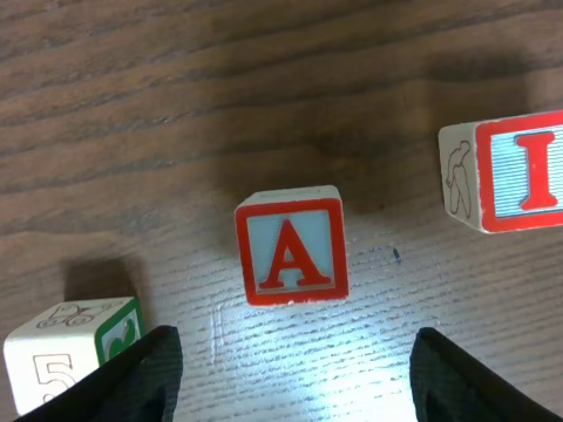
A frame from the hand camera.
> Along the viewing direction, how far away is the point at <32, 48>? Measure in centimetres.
13.3 cm
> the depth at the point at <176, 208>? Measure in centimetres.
13.8 cm
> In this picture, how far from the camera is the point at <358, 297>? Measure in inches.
5.4 in
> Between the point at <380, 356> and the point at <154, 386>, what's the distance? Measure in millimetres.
89 mm
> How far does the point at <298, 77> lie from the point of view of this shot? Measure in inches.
5.0 in
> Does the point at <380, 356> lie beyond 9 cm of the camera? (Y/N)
Y
